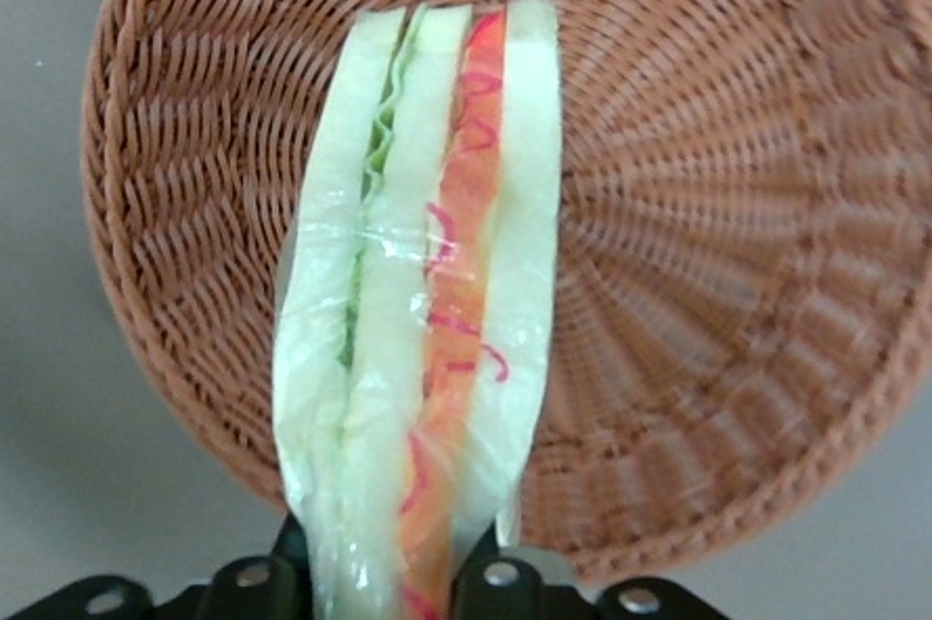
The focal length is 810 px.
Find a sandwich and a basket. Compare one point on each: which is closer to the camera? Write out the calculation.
Sandwich: pixel (417, 367), depth ≈ 14.3 cm
Basket: pixel (771, 114), depth ≈ 28.8 cm
Compare the depths: 14.3 < 28.8
Answer: sandwich
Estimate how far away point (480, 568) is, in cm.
11.9
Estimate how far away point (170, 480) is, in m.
0.372
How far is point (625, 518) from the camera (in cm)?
30.6
